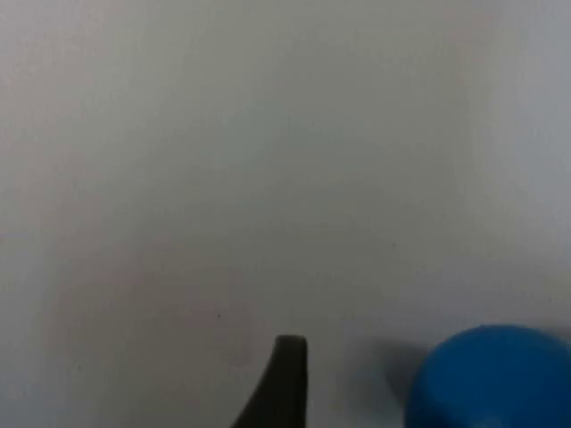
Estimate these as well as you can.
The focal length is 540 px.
Please compute the straight-line distance between the point at (439,55) and the ball near (491,380). Use inches. Roughly is fine. Digits only. 3
What's the camera depth reading for the ball near (491,380), in inches? Roughly is fine. Digits only. 4
Which is nearest the camera out of the point at (558,380) and the point at (487,191)? point at (558,380)
Judge whether the point at (439,55) lies more than 10 inches away from the camera. Yes or no? no
How far does the camera sit from the point at (312,93), in inches? Roughly is fine. Digits only. 5
